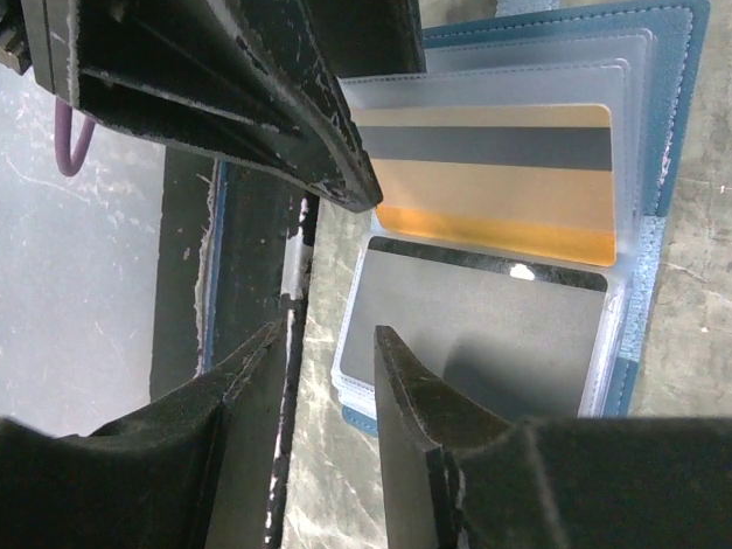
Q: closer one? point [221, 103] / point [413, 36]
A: point [221, 103]
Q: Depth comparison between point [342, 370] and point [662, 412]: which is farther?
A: point [342, 370]
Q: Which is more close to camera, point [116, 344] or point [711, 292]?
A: point [711, 292]
